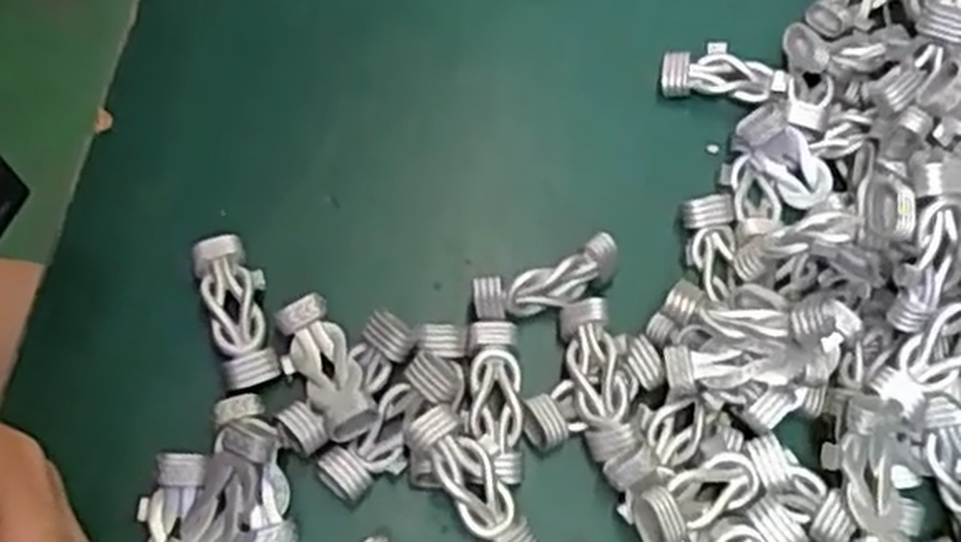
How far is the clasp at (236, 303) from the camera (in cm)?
27.4
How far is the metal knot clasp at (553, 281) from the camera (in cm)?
27.9
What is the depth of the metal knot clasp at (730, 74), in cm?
31.4
